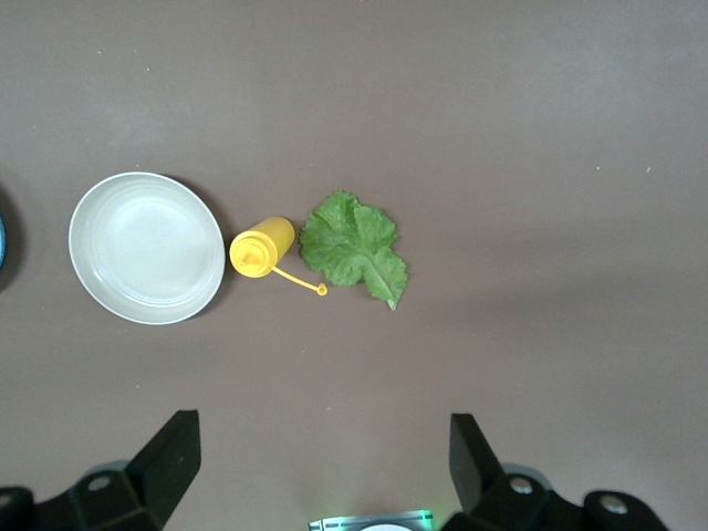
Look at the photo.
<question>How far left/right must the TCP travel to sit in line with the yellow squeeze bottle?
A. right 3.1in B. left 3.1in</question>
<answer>B</answer>
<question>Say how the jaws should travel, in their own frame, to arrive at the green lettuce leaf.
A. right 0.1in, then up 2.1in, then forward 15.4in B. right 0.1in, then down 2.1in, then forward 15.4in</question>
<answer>A</answer>
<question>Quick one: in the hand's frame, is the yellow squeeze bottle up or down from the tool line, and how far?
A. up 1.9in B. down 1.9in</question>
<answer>A</answer>
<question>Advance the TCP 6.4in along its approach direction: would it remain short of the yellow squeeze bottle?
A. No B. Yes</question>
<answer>B</answer>
